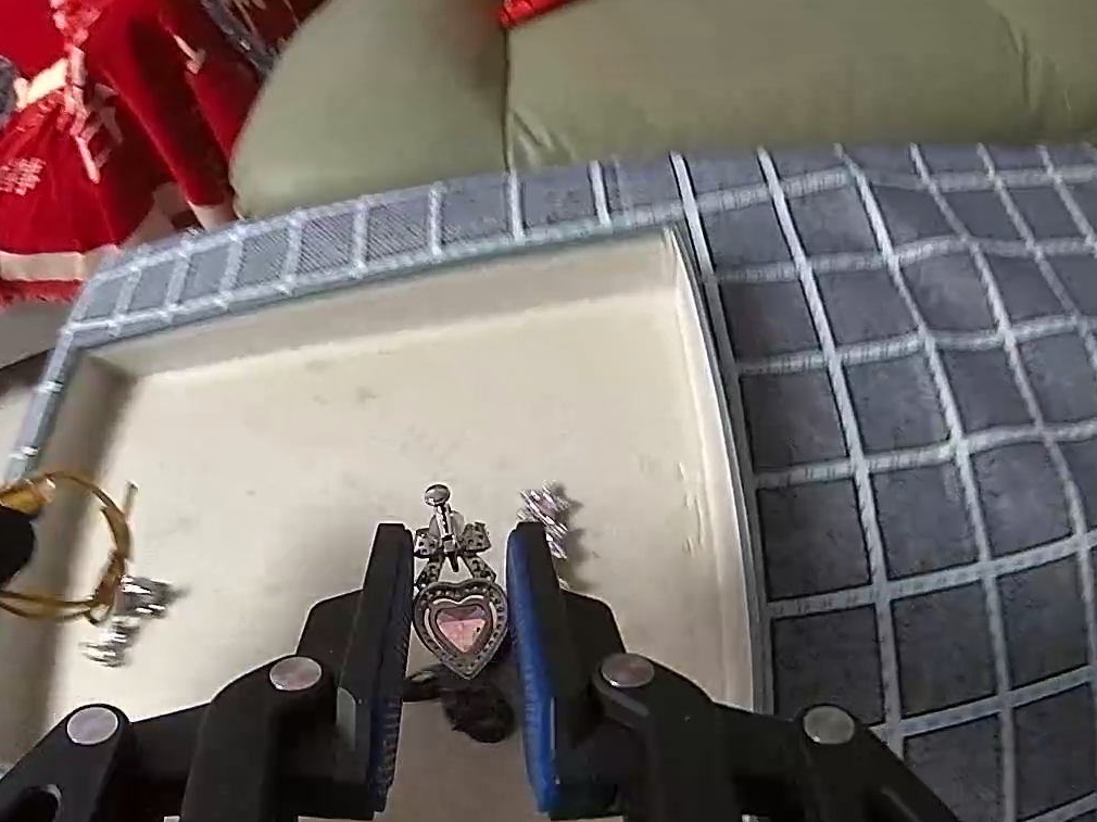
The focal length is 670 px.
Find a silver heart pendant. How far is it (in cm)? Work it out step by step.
Pixel: (457, 620)
Edge pixels: (430, 584), (498, 652)
Apparent size = √((498 - 430)² + (652 - 584)²) = 96 px
Real size ≈ 1.9 cm
Depth = focal length · real size / apparent size = 670 · 1.9 / 96 = 13.3 cm
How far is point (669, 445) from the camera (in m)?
0.22
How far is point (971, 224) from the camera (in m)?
0.22
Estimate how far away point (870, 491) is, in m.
0.18
